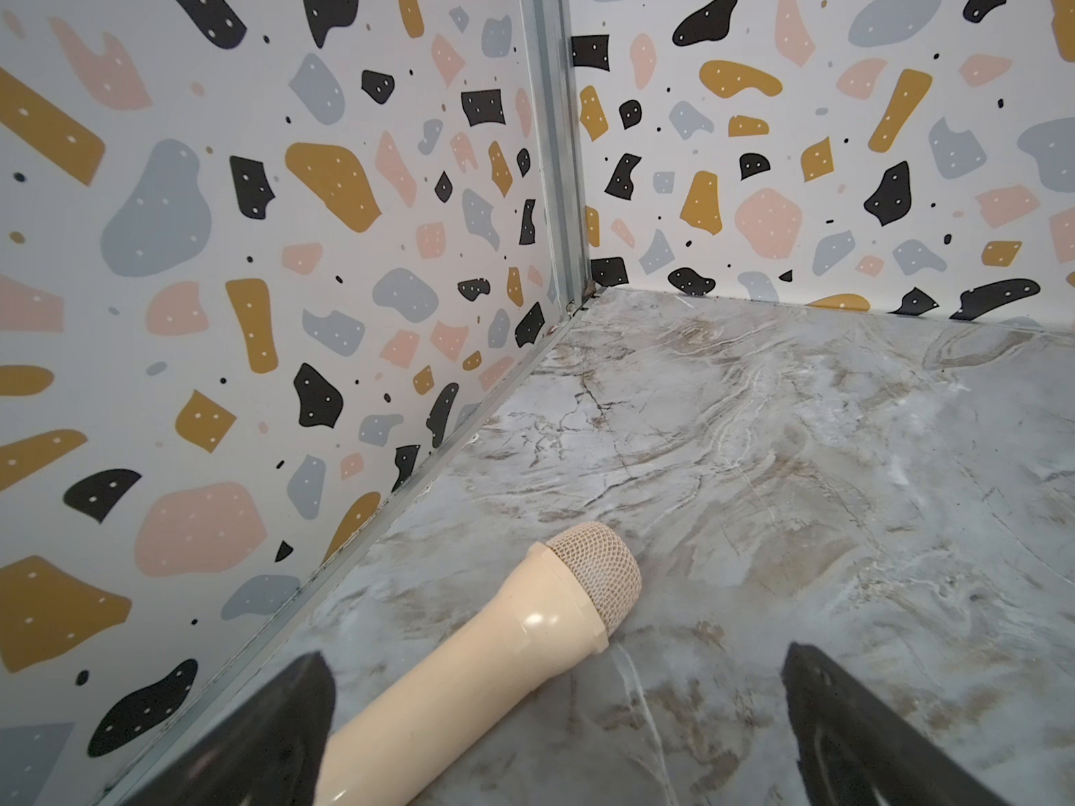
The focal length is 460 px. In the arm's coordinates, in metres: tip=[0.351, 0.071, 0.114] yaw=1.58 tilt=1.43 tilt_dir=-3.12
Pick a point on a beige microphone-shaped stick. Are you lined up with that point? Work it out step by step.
Beige microphone-shaped stick: pixel (502, 648)
Spot straight below the gripper: below the picture
Offset right in the picture ≈ -0.029 m
Offset up in the picture ≈ 0.044 m
Picture right, in the arm's axes = (cos(yaw), sin(yaw)) = (cos(1.58), sin(1.58)) = (-0.009, 1.000)
Picture up, in the arm's axes = (-sin(yaw), cos(yaw)) = (-1.000, -0.009)
Move = offset right × picture right + offset up × picture up = -0.029 × (-0.009, 1.000) + 0.044 × (-1.000, -0.009) = (-0.044, -0.029) m
Target = tip + move = (0.351, 0.071) + (-0.044, -0.029) = (0.307, 0.042) m
Distance to move = √((-0.044)² + (-0.029)²) = 0.053 m
Lined up (within 0.02 m)? 0.053 ≥ 0.02, so no
